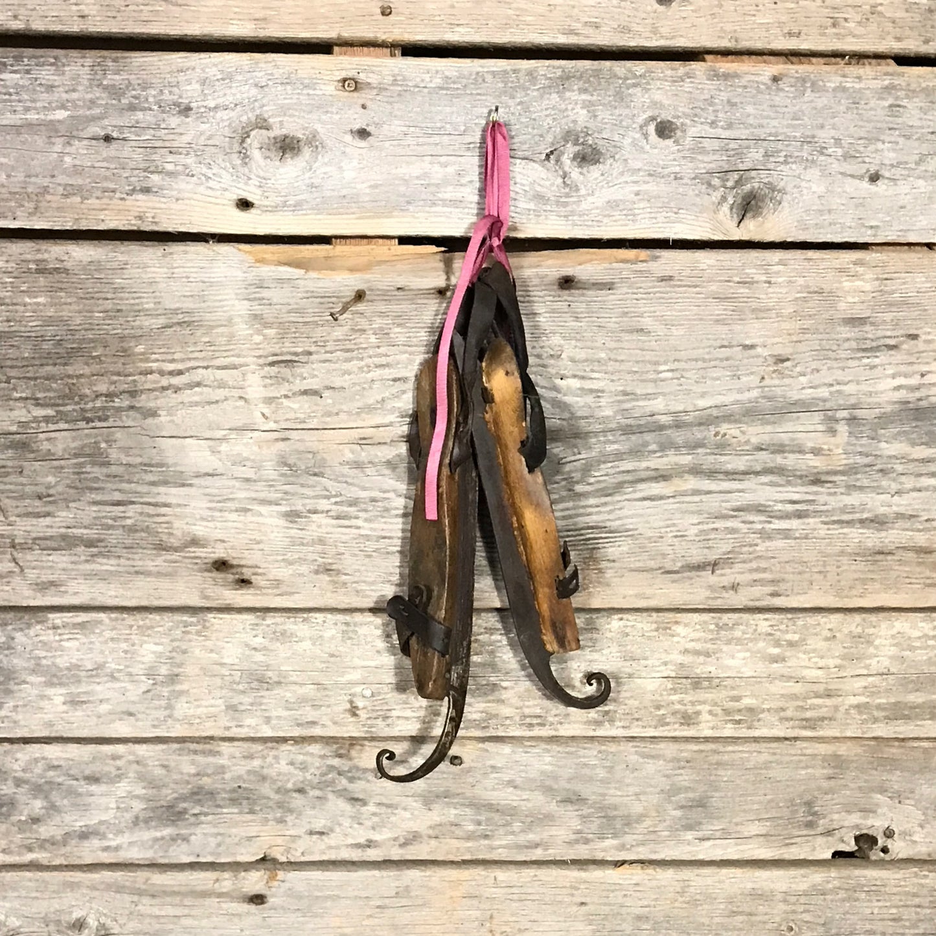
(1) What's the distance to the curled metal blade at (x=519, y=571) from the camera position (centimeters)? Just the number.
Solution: 80.6
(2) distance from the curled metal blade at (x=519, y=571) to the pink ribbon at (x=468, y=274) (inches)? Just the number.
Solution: 8.6
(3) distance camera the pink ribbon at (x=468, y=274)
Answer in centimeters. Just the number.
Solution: 78.4
